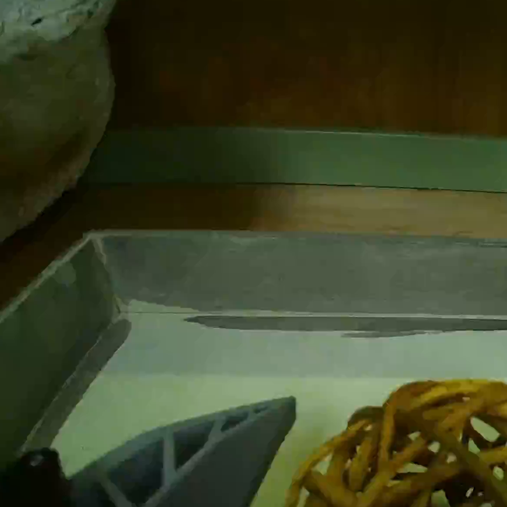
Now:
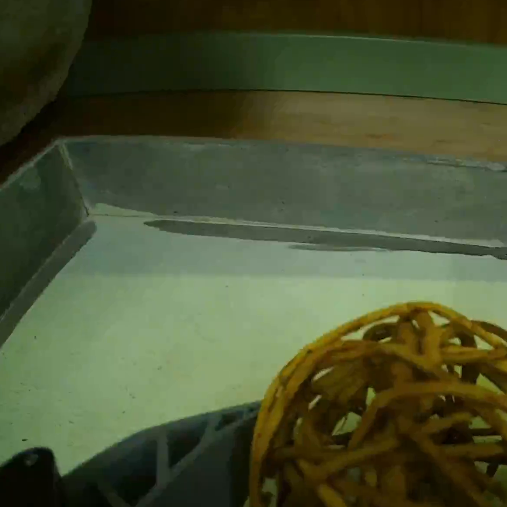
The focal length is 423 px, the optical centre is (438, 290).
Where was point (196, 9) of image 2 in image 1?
[220, 104]
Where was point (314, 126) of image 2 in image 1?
[336, 220]
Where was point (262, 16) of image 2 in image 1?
[285, 113]
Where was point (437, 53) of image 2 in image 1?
[452, 148]
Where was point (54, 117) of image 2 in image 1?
[72, 202]
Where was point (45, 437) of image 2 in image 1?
out of view
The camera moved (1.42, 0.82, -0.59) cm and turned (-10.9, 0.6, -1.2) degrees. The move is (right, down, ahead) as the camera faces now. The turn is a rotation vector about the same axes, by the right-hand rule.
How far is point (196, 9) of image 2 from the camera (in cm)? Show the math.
Same point in image 1: (220, 104)
Lens distortion: too large to triangulate
Depth by eye ≈ 33.7 cm
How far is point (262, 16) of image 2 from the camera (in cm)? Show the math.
Same point in image 1: (285, 113)
Lens distortion: too large to triangulate
Depth by eye ≈ 35.0 cm
